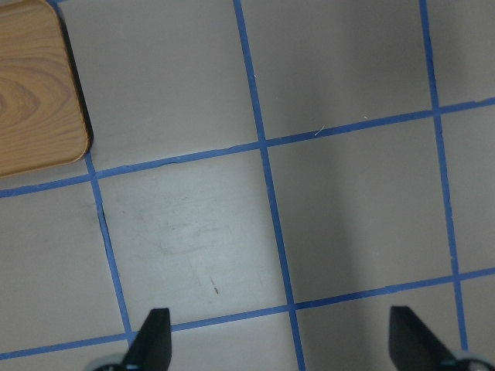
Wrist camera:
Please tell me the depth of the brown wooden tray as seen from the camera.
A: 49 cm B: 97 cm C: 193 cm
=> A
